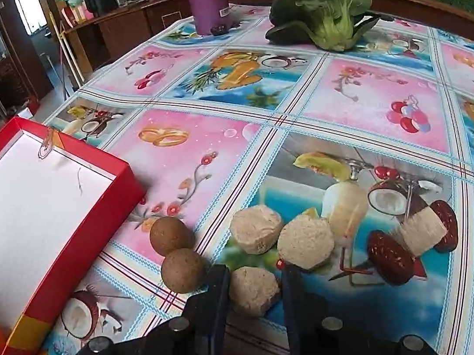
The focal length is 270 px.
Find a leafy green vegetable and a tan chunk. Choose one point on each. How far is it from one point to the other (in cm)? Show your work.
Leafy green vegetable: at (332, 15), depth ≈ 24.0 cm
Tan chunk: at (305, 243), depth ≈ 12.3 cm
Offset in the image plane ≈ 23.8 cm
Depth offset = 24.0 - 12.3 = 11.7 cm
Distance = √(offset in the image plane² + depth offset²) = √(23.8² + 11.7²) = 26.5 cm
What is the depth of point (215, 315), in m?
0.085
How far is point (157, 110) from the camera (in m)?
0.237
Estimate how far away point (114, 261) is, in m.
0.144
